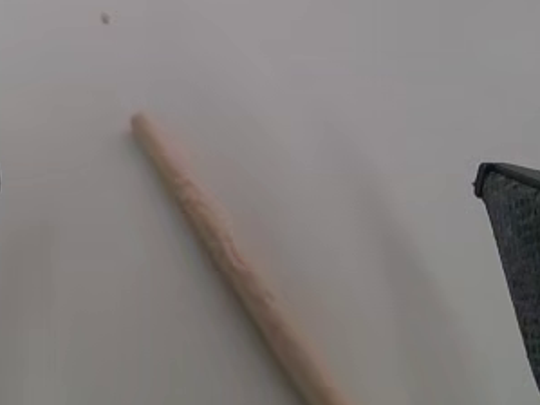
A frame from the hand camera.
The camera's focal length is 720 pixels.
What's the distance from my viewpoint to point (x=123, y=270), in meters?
0.147 m.

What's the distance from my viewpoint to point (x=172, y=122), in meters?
0.175 m.

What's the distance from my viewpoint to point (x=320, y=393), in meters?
0.143 m.

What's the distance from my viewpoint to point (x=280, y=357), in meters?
0.146 m.

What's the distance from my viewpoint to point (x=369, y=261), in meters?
0.163 m.

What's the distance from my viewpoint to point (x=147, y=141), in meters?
0.169 m.

